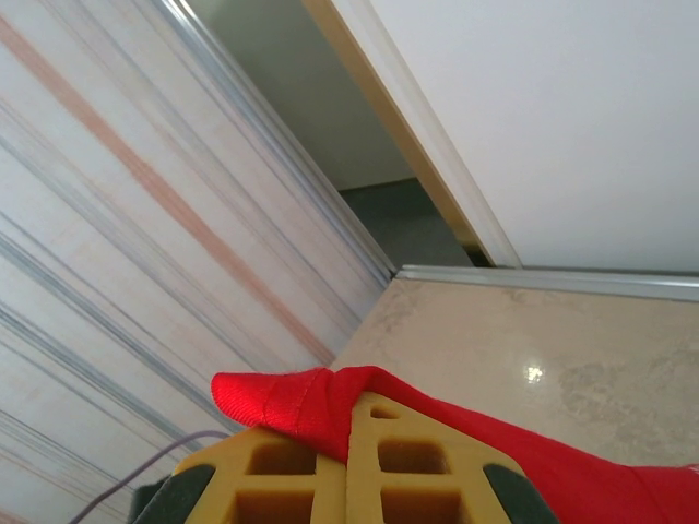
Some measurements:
Input: Which would the camera see as farther away: point [252, 47] or point [25, 286]?
Output: Point [252, 47] is further.
Input: Estimate the camera's range to point [69, 356].
Output: I'd say 683 mm.
Input: In terms of distance to the camera, which is greater: point [300, 276] or point [131, 131]?
Output: Point [300, 276], I'd say.
Input: I'd like to know the distance between point [131, 131] and point [25, 286].
Output: Around 297 mm.
Input: Which one is less deep in the scene, point [165, 126] or point [472, 72]?
Output: That's point [472, 72].
Input: Tell me how far it is between point [165, 126] and point [472, 72].
Output: My estimate is 522 mm.
Input: Measure point [69, 356] to point [252, 47], straight line.
Output: They're about 3075 mm apart.
